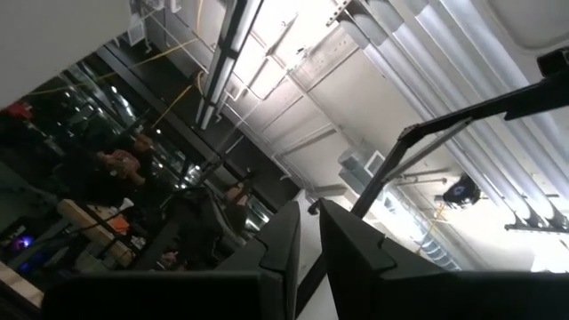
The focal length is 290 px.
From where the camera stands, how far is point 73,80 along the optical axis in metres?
4.32

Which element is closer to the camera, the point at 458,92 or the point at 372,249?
the point at 372,249

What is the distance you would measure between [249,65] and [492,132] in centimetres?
258.8

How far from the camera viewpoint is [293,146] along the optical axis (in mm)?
4048

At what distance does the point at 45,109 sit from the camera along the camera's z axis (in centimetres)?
414.0

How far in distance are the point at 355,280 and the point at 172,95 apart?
5.11 metres

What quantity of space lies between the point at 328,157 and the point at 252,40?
163.6 centimetres

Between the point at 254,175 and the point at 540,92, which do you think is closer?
the point at 540,92

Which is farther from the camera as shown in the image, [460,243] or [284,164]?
[284,164]

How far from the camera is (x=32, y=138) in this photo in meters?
4.04

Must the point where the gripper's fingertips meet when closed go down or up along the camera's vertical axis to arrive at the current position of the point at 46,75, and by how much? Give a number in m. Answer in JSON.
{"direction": "up", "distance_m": 0.069}

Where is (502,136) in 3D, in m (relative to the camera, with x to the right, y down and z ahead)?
(1.233, -0.150, 1.626)

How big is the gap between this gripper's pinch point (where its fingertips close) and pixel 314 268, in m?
0.73

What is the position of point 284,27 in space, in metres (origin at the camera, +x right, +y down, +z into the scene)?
(-0.013, -1.240, 2.624)

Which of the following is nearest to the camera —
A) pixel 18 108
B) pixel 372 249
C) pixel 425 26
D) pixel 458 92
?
pixel 372 249

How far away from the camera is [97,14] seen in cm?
15.6

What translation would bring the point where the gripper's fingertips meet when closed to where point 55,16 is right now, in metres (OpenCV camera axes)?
(-0.125, -0.092, 0.033)

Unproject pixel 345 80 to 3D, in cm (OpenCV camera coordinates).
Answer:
(53.4, -74.5, 260.6)

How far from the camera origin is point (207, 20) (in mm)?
3305

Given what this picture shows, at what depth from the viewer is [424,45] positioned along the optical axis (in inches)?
58.86

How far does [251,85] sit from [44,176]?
3201 mm

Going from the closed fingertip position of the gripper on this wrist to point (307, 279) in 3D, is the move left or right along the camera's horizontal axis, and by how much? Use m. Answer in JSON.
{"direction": "right", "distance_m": 0.046}

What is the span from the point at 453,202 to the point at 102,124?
184.82 inches

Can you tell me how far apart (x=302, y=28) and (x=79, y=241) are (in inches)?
109.71

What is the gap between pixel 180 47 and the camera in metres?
4.18

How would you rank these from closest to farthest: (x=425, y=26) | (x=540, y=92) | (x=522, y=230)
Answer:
(x=540, y=92)
(x=425, y=26)
(x=522, y=230)

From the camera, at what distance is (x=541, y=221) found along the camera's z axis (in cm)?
187.4
